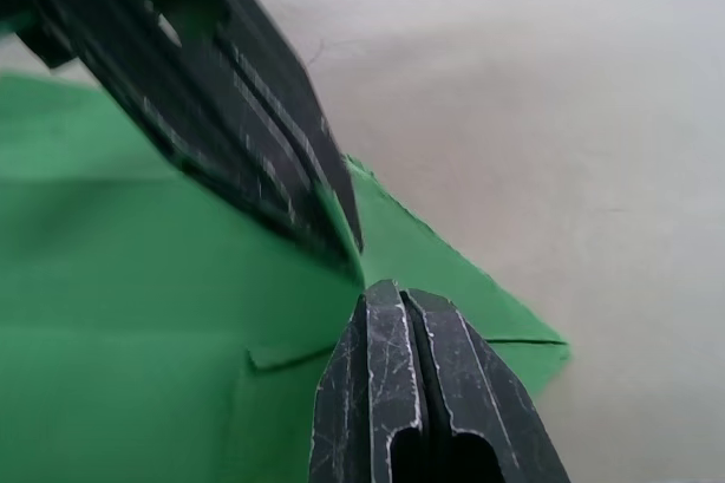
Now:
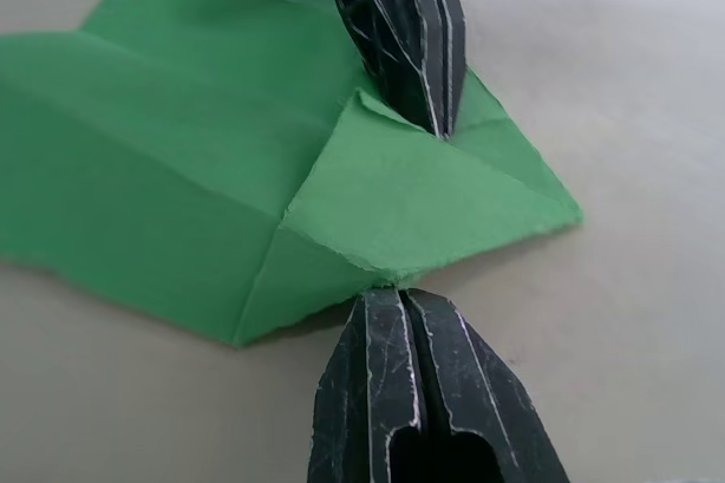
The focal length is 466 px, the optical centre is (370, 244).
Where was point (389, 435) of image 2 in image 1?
on the gripper
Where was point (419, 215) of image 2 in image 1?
hidden
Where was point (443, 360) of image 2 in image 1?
on the gripper
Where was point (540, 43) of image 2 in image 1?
[446, 108]
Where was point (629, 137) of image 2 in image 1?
[576, 197]
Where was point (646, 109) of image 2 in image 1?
[585, 151]
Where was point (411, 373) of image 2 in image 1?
on the gripper
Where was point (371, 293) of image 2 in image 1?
on the gripper
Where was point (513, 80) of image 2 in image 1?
[426, 172]
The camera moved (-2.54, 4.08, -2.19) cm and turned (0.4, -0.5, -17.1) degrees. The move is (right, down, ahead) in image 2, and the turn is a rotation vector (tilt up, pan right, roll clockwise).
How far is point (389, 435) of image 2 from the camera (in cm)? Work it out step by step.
Same point in image 1: it moves with the camera, so can't triangulate
Estimated depth ≈ 5.6 cm
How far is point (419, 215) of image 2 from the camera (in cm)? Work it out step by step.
Same point in image 1: hidden, so can't triangulate
Estimated depth ≈ 10.7 cm
